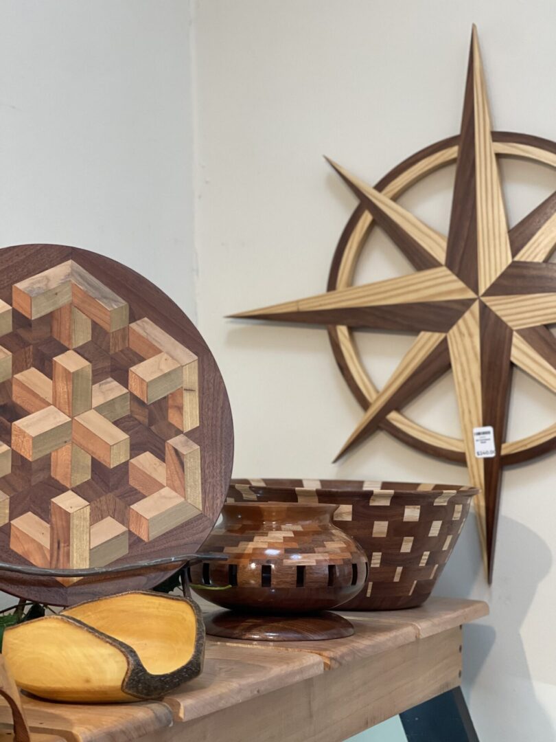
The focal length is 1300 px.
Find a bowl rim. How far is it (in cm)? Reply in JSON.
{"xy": [349, 488], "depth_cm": 185.2}
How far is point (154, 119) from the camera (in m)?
2.113
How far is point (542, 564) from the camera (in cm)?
183.0
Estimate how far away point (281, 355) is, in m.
2.081
